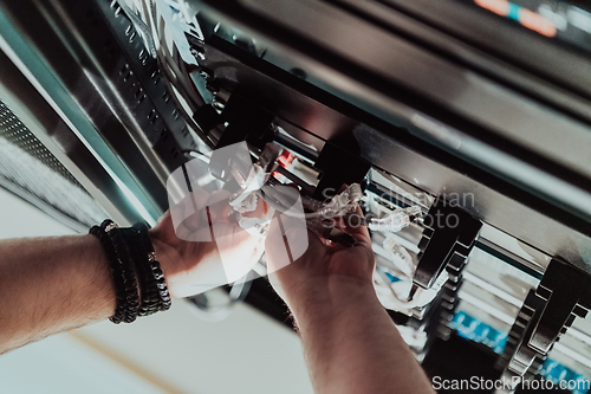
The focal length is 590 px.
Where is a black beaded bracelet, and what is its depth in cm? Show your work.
Pixel: (125, 270)
Opposite edges: (111, 220), (134, 321)
Size in the image = √((134 - 111)² + (321 - 220)²) = 104 px
True size ≈ 7.0 cm
Distance from the camera = focal length × true size / size in the image = 590 × 7.0 / 104 = 39.7 cm
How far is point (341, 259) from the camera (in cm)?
38.2
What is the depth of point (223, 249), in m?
0.461
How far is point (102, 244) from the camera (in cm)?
40.2
